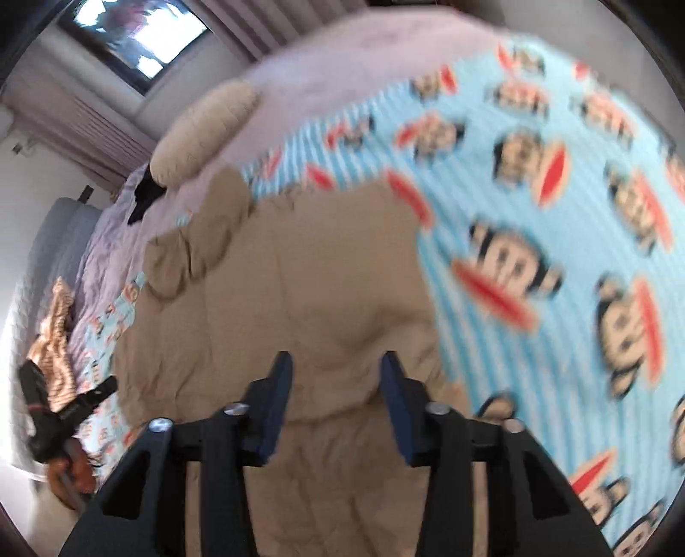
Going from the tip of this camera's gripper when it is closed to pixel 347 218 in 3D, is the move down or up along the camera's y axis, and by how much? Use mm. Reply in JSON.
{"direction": "up", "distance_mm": 95}

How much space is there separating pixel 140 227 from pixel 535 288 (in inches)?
40.08

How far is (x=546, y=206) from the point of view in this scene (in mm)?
149

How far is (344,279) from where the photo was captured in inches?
7.32

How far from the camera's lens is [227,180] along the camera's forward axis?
0.279 meters

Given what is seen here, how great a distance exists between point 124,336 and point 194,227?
259mm

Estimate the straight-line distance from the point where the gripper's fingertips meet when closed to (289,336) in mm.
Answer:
72

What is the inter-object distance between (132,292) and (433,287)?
615 mm

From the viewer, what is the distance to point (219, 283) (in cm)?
24.3

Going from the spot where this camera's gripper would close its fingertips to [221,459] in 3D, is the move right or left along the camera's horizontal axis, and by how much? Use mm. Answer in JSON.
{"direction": "left", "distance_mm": 31}

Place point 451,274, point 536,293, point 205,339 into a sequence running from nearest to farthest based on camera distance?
point 536,293 → point 451,274 → point 205,339

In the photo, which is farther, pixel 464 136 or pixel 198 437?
pixel 464 136

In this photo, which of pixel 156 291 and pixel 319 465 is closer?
pixel 319 465

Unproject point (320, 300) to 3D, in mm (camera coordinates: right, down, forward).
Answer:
(-11, 6, 187)

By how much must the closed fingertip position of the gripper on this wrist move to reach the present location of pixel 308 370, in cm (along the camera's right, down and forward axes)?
(-2.0, 1.9, 4.9)

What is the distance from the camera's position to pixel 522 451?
0.052m

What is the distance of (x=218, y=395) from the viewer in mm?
212

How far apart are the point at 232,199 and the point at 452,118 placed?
0.267 m

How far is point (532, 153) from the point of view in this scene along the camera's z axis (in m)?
0.161

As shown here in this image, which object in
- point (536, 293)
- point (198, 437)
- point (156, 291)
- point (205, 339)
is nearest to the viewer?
point (198, 437)

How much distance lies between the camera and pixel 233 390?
0.671 feet

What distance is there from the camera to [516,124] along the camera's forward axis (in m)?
0.175

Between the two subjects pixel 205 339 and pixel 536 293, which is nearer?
pixel 536 293

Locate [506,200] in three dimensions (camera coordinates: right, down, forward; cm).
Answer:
(13.8, -7.4, 17.1)

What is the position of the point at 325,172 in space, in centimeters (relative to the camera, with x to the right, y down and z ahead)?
(-1.2, -13.9, 28.5)

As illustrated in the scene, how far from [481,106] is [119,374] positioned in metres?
0.651

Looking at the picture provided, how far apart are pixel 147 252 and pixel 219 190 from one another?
184 mm
